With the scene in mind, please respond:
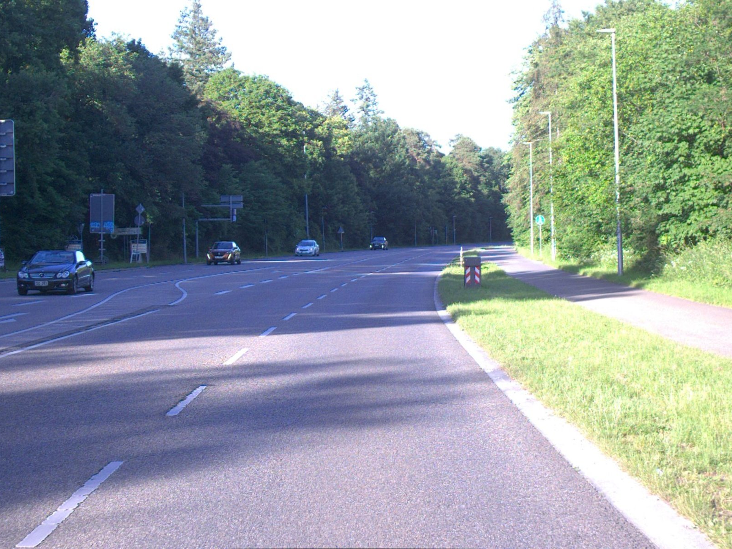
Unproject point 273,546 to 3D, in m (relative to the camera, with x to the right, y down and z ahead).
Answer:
(-0.48, 1.41, 8.17)

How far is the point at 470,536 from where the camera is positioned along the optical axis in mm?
8525

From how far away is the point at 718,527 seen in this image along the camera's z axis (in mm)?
8483

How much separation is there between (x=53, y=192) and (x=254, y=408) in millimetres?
66672

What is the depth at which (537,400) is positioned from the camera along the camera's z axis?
52.6ft

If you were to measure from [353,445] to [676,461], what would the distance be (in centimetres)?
253

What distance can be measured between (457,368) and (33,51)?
62.9m

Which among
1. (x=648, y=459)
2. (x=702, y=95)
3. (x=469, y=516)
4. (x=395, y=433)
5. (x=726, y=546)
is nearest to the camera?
(x=726, y=546)

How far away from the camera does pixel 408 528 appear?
8732mm

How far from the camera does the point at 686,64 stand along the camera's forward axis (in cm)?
4566

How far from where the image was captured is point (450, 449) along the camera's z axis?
479 inches

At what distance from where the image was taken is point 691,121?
148 feet

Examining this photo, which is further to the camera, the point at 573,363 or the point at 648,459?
the point at 573,363

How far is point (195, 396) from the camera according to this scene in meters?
15.9

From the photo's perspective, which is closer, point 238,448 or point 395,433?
point 238,448

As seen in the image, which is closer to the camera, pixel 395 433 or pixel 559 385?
pixel 395 433

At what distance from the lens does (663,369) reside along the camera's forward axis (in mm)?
18451

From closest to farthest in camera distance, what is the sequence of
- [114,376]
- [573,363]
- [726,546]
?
[726,546] < [114,376] < [573,363]

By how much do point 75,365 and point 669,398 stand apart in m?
7.58

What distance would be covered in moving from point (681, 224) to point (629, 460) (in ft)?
123

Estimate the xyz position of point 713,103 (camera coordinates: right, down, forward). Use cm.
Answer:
(852, -417, 3861)

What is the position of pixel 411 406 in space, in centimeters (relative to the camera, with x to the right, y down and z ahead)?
(44, 128, 1528)

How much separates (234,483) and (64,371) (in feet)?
29.1
